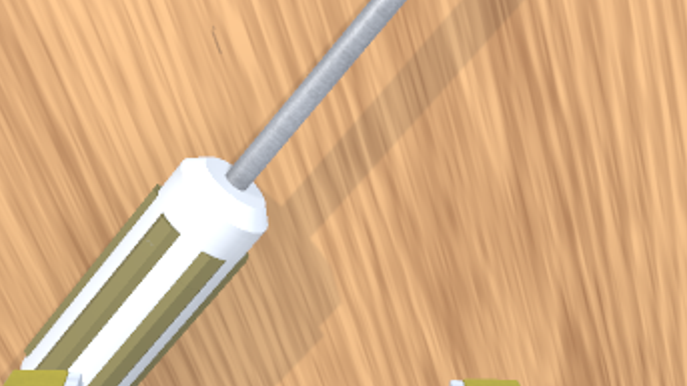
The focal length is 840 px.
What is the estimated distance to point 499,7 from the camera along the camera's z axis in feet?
0.487

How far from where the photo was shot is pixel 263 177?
0.158m

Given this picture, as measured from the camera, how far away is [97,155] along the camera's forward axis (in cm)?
15.4

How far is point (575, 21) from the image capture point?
0.151 m

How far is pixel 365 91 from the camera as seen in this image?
0.153 m

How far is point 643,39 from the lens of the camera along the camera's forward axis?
0.153 m

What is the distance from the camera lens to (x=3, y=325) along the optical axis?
0.549 ft

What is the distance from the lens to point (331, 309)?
171mm
